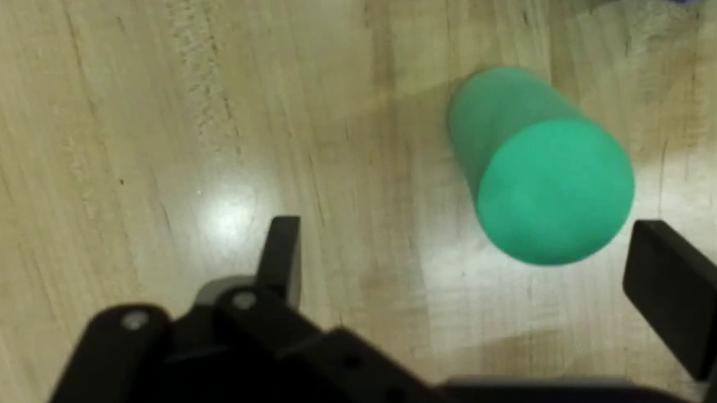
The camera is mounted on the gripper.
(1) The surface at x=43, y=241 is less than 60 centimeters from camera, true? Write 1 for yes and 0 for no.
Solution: 1
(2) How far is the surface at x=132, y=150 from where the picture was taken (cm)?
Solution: 23.6 centimeters
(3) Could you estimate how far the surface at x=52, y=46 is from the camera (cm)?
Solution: 22.2 centimeters
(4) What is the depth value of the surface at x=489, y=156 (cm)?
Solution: 14.6 centimeters
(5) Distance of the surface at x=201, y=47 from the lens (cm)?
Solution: 21.8 centimeters
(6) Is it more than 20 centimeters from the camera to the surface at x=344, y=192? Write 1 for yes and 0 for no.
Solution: 1
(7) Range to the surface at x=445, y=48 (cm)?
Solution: 21.1 centimeters
